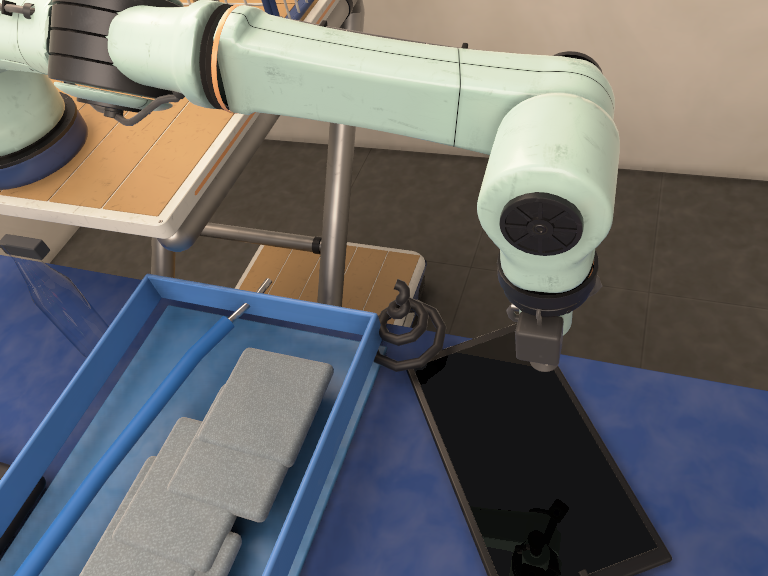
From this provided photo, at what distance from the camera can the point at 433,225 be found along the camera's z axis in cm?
207.0

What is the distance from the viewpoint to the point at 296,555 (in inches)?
27.94

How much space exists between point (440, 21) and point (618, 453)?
60.00 inches

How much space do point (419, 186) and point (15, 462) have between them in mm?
1640

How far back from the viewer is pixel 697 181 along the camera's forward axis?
6.568ft

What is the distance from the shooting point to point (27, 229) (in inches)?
84.96

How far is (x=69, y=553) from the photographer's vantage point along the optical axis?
0.755 metres

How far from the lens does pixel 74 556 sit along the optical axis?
0.752m

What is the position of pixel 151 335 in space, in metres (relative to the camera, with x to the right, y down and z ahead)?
(-0.343, 0.070, 0.952)

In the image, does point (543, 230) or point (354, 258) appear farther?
point (354, 258)

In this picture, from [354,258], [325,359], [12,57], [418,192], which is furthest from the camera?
[418,192]

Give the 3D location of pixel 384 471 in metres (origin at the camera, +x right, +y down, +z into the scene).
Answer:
(0.001, 0.217, 0.762)

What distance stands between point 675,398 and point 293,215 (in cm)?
163.8

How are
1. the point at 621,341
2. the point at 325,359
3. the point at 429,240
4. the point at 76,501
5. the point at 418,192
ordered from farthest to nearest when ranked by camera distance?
the point at 418,192
the point at 429,240
the point at 621,341
the point at 325,359
the point at 76,501

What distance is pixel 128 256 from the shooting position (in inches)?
87.36

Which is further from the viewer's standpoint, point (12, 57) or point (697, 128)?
point (697, 128)

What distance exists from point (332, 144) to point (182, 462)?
2.326 feet

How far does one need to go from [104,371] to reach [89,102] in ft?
1.495

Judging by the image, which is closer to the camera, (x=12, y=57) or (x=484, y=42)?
(x=12, y=57)

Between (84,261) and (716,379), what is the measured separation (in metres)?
1.993

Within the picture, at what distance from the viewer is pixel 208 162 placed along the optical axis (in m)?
0.841

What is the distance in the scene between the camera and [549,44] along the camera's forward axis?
1.844 meters

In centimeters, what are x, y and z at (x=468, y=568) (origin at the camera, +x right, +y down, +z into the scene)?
(8.9, 29.4, 67.7)
